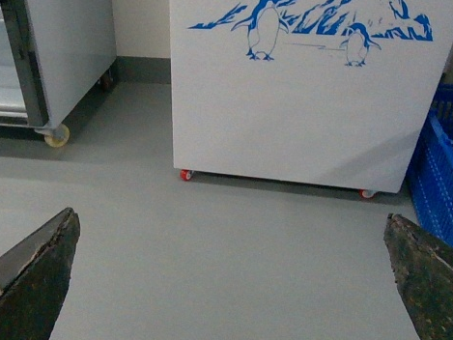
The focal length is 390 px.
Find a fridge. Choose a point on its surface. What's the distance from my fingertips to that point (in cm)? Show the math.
Where the fingertips would meet: at (230, 226), depth ≈ 10.2 cm
Fridge: at (316, 15), depth ≈ 65.8 cm
Ahead = object depth - fingertip depth = 65.8 - 10.2 = 55.6 cm
Right of the fingertips ≈ 19.6 cm
Down from the fingertips ≈ -24.2 cm
Straight-line distance = √(ahead² + right² + down²) = √(55.6² + 19.6² + (-24.2)²) = 63.7 cm
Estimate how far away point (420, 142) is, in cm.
79.4
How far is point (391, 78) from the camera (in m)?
0.69
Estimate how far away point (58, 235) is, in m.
0.09
